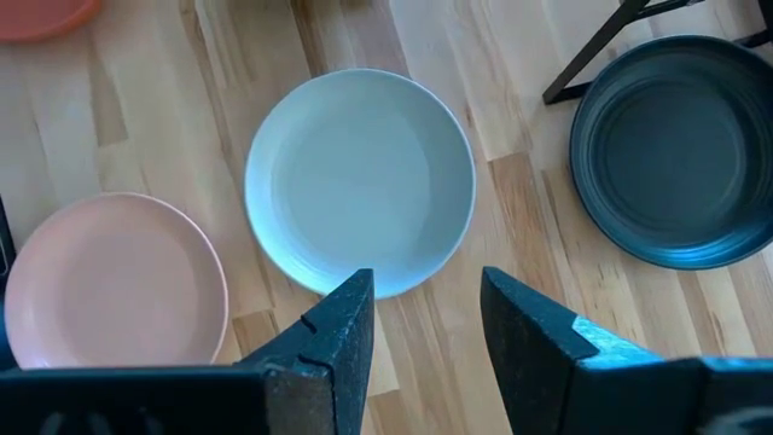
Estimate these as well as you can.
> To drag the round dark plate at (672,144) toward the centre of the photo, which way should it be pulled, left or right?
left
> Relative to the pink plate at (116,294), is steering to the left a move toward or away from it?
toward
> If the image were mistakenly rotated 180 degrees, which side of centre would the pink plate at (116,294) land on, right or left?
right
